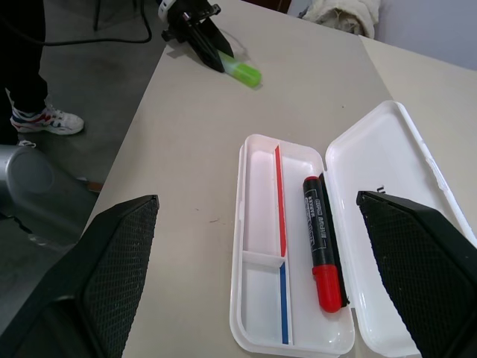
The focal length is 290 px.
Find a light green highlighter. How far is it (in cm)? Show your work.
Position in the image: (241, 71)
Opposite edges: (222, 62), (260, 81)
Apparent size = √((260 - 222)² + (81 - 62)²) = 42 px
Physical size ≈ 5.9 cm
Distance = focal length · physical size / apparent size = 290 · 5.9 / 42 = 40.7 cm
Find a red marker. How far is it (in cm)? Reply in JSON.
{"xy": [325, 271], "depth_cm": 23.2}
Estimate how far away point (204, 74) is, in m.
0.393
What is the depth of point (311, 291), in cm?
23.3
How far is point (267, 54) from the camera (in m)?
0.471
